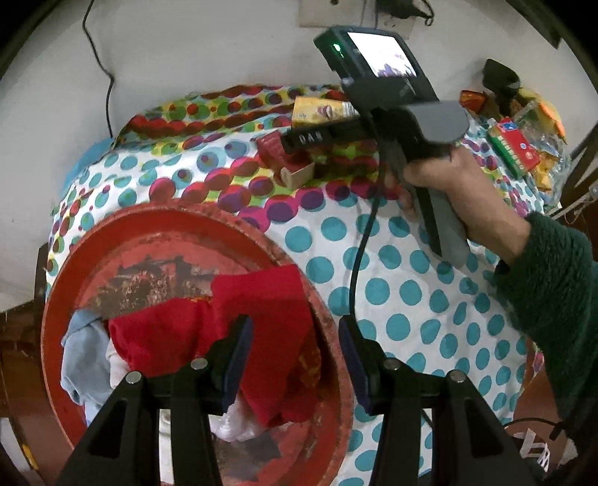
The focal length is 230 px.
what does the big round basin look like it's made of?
it looks like it's made of worn plastic.

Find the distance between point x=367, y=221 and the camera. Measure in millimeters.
211 millimetres

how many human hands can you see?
just one

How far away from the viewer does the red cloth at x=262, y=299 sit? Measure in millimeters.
132 millimetres

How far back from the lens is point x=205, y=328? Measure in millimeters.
136 millimetres

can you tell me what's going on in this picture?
someone in a dark green sleeve is holding a grey and black handheld device with a lit screen over a dotted tablecloth, next to a round red tub with cloths in it.

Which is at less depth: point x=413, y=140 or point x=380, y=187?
Point x=413, y=140

